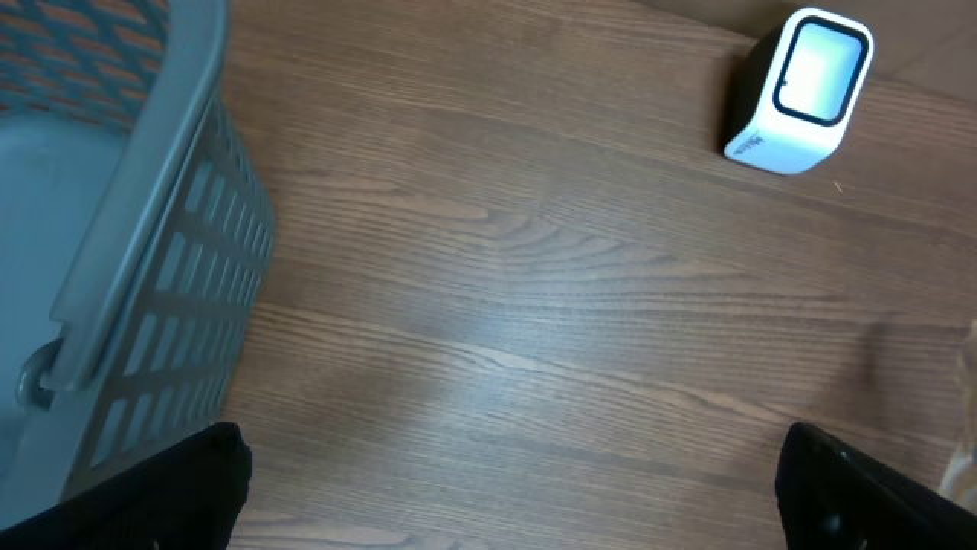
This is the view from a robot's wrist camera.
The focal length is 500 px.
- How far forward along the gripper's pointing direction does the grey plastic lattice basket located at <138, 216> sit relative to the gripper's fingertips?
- Approximately 81 mm.
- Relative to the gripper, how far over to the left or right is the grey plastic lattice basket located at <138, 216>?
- 114 mm left, roughly.
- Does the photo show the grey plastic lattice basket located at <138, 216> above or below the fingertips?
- The grey plastic lattice basket located at <138, 216> appears above the fingertips in the photo.
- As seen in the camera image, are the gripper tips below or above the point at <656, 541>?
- The gripper tips appear above the point at <656, 541> in the camera image.
